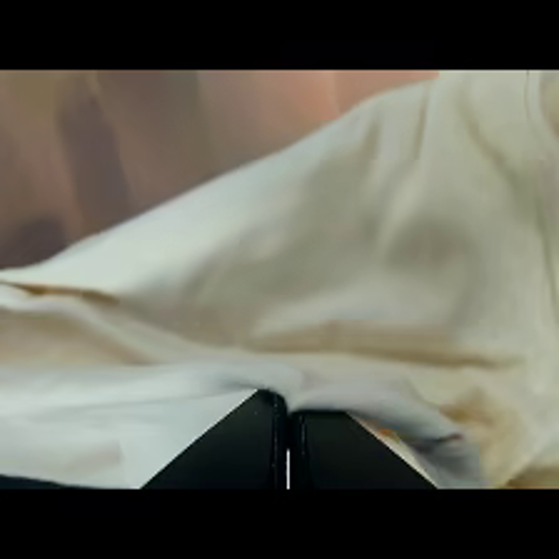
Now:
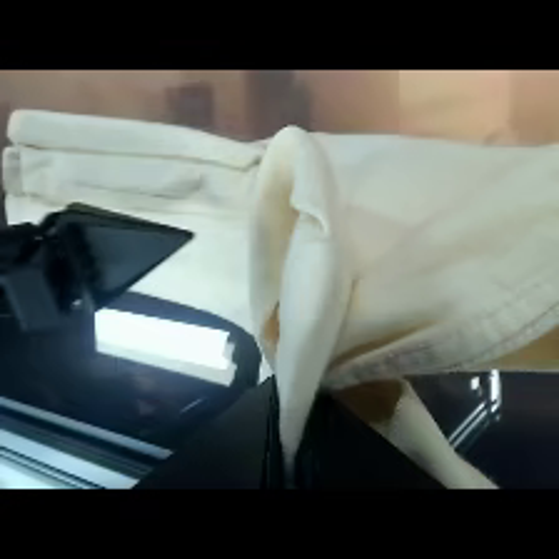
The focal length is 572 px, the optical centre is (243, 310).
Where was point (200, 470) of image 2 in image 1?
on the gripper
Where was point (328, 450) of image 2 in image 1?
on the gripper
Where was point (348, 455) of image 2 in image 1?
on the gripper
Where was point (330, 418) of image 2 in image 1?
on the gripper
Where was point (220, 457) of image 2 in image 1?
on the gripper
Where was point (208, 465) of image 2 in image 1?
on the gripper
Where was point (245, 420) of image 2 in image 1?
on the gripper
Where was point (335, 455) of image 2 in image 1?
on the gripper
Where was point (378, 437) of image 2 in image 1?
on the gripper
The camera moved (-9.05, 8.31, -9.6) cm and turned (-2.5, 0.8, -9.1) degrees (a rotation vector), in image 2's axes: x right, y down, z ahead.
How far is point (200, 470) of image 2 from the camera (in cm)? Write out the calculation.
Match in image 1: it moves with the camera, so can't triangulate
Depth by eye ≈ 10.5 cm
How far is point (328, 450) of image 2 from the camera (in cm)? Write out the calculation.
Match in image 1: it moves with the camera, so can't triangulate
Depth by eye ≈ 11.6 cm
